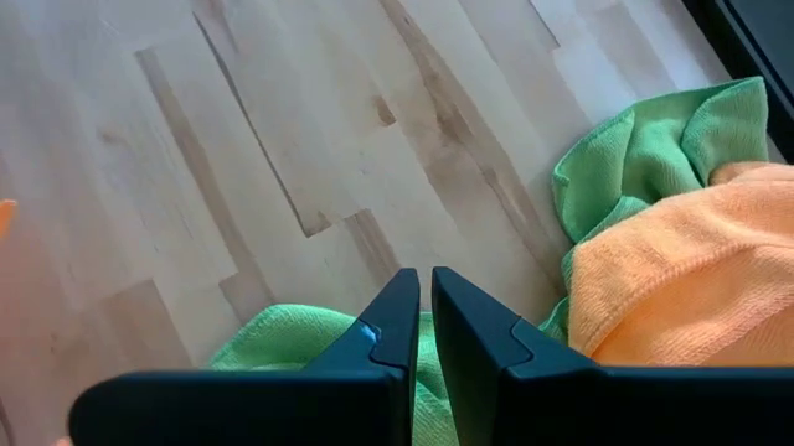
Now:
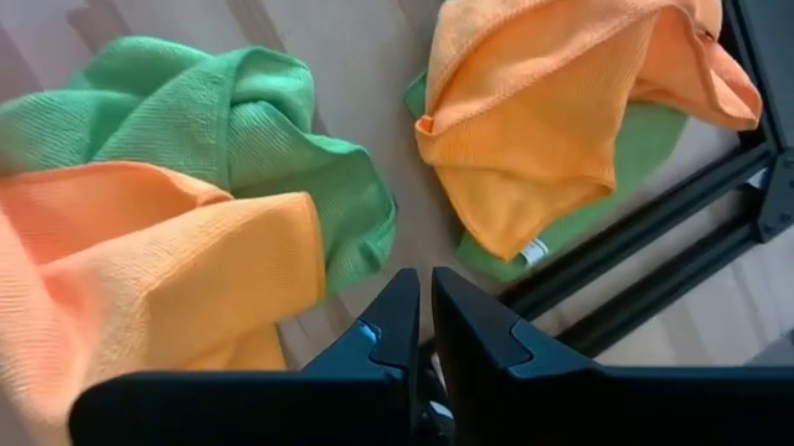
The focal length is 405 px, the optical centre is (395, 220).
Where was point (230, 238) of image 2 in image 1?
out of view
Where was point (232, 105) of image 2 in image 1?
hidden
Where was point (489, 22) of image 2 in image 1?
[642, 285]
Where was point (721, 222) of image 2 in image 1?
out of view
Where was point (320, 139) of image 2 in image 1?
hidden
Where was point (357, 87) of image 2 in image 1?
hidden
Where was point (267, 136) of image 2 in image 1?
[422, 424]
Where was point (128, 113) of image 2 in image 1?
hidden
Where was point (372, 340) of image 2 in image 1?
on the gripper
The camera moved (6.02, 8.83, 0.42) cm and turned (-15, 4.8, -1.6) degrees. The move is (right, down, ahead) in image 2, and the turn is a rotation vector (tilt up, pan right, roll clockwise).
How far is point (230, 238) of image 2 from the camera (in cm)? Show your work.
Match in image 1: out of view, so can't triangulate
Depth ≈ 17.0 cm
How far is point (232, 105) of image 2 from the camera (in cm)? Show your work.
Match in image 1: hidden, so can't triangulate
Depth ≈ 21.3 cm
